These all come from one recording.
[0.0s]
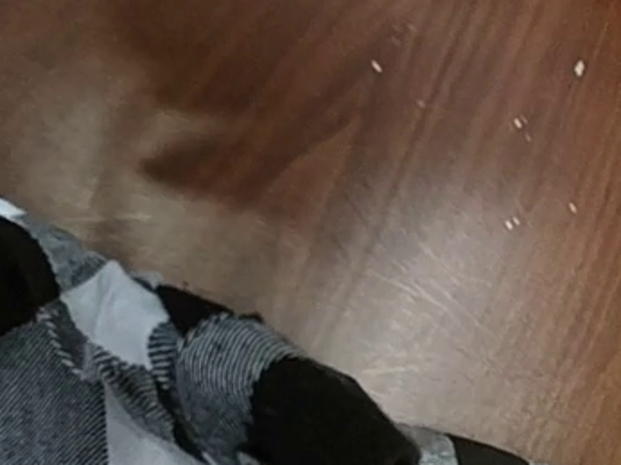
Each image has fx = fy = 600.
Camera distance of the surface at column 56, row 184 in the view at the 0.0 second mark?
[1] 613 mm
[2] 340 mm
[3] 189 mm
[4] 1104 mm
3
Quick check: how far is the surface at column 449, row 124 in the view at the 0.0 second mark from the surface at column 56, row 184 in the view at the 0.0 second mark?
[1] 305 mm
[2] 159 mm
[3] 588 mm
2
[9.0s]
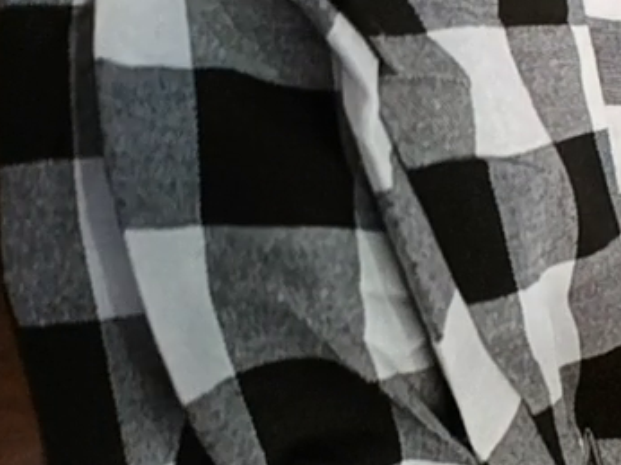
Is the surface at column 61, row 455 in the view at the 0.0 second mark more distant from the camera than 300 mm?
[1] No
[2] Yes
1
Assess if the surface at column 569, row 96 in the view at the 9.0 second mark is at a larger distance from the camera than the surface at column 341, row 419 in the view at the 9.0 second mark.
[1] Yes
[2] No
1
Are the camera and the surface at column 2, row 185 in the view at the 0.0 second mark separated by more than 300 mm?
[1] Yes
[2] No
2
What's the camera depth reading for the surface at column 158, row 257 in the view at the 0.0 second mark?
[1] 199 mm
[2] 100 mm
1
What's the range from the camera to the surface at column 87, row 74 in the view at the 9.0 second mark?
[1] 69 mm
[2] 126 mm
2
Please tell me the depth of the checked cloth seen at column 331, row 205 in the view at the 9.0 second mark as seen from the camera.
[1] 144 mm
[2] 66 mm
1
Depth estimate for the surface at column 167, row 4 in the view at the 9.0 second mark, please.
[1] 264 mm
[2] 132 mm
2
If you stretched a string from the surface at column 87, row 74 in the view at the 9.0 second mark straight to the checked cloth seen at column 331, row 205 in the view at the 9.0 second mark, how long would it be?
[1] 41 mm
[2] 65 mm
2
